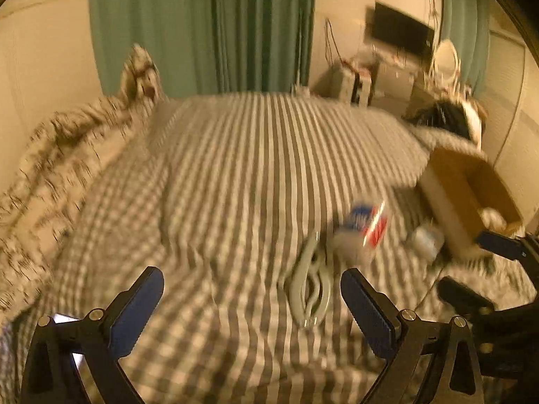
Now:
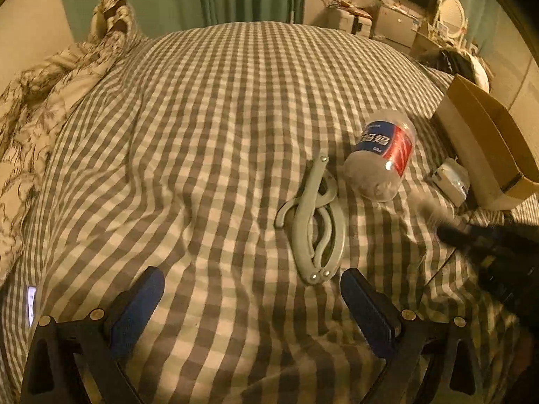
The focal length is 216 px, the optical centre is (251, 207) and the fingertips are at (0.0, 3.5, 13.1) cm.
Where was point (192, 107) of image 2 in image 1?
[214, 185]
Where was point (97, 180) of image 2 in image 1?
[138, 240]
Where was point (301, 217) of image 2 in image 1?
[296, 280]
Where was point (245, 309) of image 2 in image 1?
[255, 341]
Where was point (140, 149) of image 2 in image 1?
[173, 219]
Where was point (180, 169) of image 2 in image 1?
[207, 240]
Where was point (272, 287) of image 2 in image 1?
[275, 328]
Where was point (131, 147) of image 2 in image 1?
[166, 217]
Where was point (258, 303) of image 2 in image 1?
[264, 338]
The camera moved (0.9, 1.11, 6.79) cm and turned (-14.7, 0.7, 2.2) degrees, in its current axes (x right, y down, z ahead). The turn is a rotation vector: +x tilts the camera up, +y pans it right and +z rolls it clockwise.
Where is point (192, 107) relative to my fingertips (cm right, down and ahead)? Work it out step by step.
Match in image 1: (214, 185)
Lens distortion: too large to triangulate
Depth by eye ~ 23.8 cm
Right of the camera ~ -7.3 cm
Down from the camera ~ -12.4 cm
Offset = (right, down, depth) - fingertips = (-7.3, -12.4, 23.8) - (0.0, 3.5, 13.1) = (-7.3, -15.9, 10.7) cm
Between the fingers? no
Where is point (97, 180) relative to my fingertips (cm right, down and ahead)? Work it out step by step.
Match in image 1: (138, 240)
Lens distortion: too large to triangulate
Depth by eye ~ 16.8 cm
Right of the camera ~ -14.9 cm
Down from the camera ~ -2.7 cm
Offset = (right, down, depth) - fingertips = (-14.9, -2.7, 16.8) - (0.0, 3.5, 13.1) = (-14.9, -6.2, 3.7) cm
Between the fingers? no
